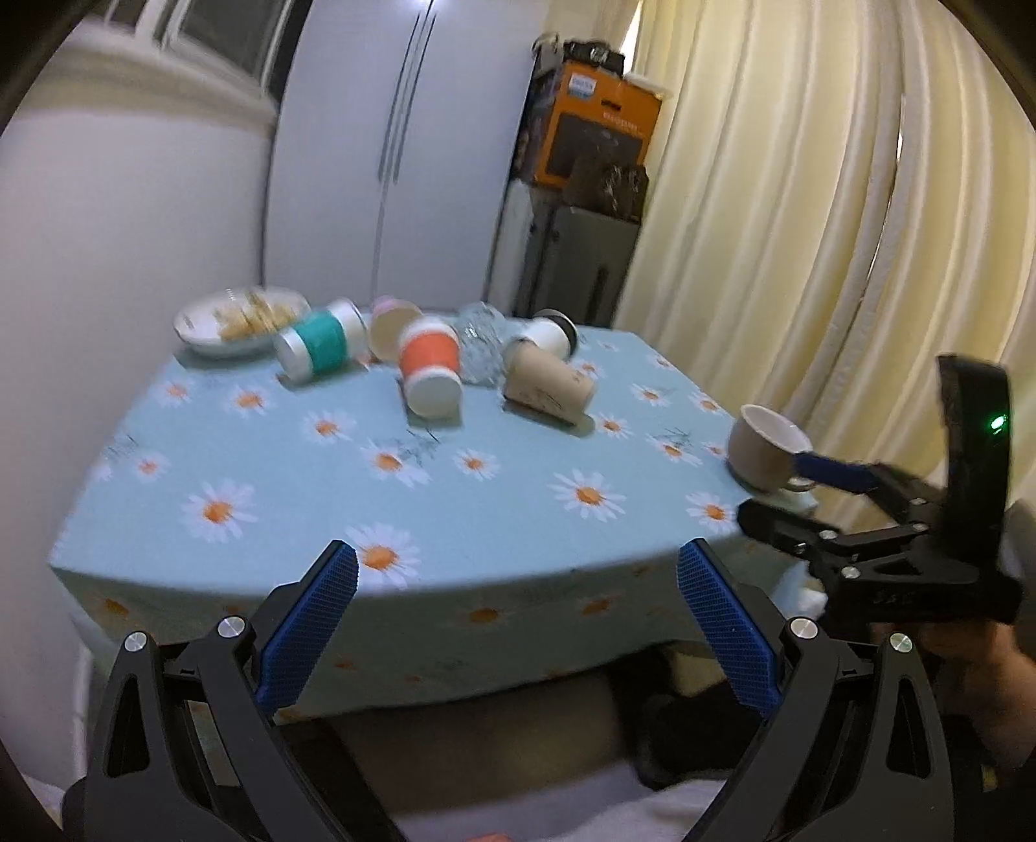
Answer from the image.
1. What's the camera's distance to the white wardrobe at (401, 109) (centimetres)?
114.4 cm.
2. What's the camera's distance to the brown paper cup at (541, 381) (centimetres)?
40.8 cm.
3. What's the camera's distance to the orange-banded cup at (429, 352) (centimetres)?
37.9 cm.
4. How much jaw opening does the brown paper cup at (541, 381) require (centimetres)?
5.7 cm.
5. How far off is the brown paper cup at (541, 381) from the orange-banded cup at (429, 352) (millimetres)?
117 mm.
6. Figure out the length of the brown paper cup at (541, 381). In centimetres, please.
8.9 cm.
